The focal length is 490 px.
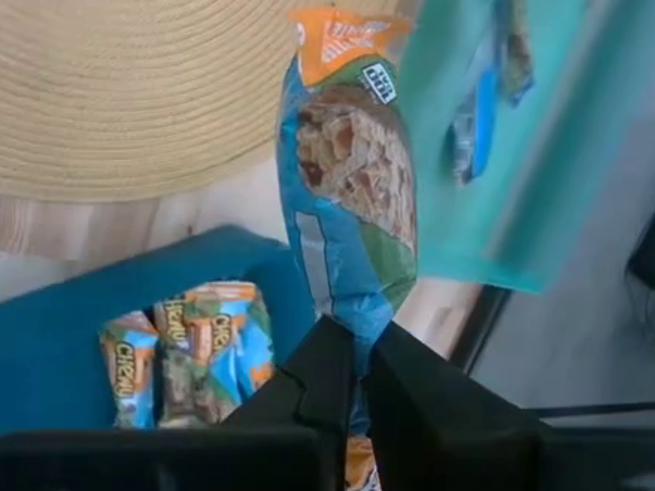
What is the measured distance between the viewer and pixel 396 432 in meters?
0.074

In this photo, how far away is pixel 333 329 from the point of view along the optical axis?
91 millimetres

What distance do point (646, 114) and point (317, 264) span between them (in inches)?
92.84

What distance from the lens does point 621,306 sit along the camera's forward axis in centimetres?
250.9

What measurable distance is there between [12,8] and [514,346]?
2.234 meters

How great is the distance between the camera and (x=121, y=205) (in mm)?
272

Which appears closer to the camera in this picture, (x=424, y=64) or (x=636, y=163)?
(x=424, y=64)

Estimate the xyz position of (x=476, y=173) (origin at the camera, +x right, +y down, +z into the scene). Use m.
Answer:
(0.118, -0.057, 0.390)

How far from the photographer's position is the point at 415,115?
325mm

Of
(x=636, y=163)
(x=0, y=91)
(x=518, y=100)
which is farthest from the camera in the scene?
(x=636, y=163)

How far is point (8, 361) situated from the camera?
7.98 inches

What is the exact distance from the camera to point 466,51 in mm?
299

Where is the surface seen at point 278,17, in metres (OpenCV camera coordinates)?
(-0.029, -0.131, 0.276)

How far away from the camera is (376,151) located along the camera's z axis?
0.289ft

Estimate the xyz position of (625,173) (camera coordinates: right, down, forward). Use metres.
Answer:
(1.252, -0.301, 2.083)

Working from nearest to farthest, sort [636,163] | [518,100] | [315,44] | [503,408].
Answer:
[503,408], [315,44], [518,100], [636,163]

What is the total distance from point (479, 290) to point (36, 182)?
384 mm

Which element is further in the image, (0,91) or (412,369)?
(0,91)

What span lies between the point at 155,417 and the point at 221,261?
0.135m

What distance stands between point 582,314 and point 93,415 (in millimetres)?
2454

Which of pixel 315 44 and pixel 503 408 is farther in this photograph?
pixel 315 44

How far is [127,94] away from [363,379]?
22.1cm

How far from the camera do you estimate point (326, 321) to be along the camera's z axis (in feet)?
0.317
